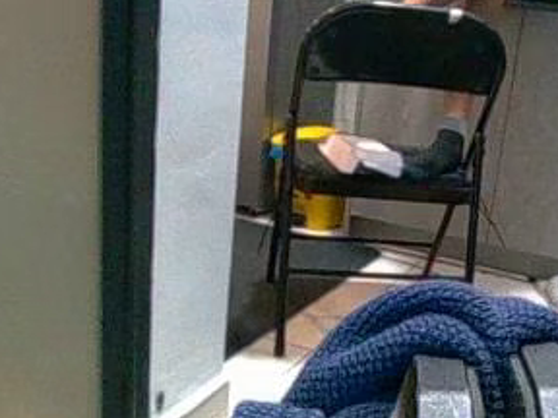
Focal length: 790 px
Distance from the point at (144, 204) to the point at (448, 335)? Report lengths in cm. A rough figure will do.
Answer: 96 centimetres.
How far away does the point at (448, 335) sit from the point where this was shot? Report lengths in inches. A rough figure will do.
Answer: 4 inches.
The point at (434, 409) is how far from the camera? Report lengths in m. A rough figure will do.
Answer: 0.08 metres.
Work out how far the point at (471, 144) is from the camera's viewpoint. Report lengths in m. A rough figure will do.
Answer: 1.64 metres.
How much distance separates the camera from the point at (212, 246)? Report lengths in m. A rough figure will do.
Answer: 1.20 metres.
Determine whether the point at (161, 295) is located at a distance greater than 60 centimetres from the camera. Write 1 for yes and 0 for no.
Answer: 1
